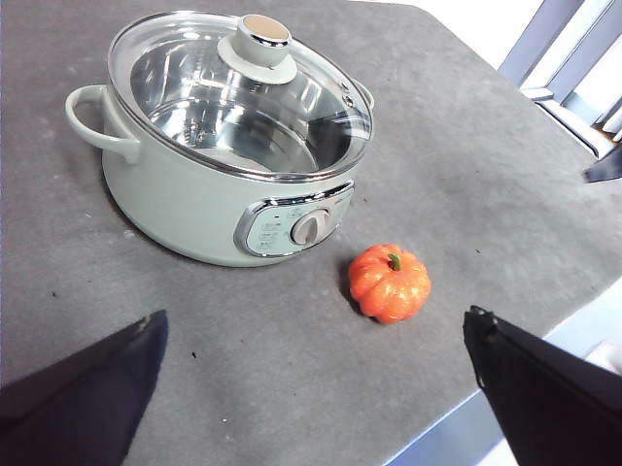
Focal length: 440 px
Q1. Where does the small ribbed orange pumpkin located at (389, 282) sit laterally compared with the fingertips, in millimeters? Number only. Count left as positive.
A1. -70

Q2. How much more forward travel do the fingers need to be level with the small ribbed orange pumpkin located at (389, 282), in millimeters? Number only.
A2. 272

Q3. Tell me the sideways distance I'd have to cover to line up with the sage-green electric pot located at (185, 204). (Unit: millimeters) Number only. Positive means left.
A3. 108

Q4. How far forward until the jaws are level with the sage-green electric pot located at (185, 204), in millimeters? Number only.
A4. 231

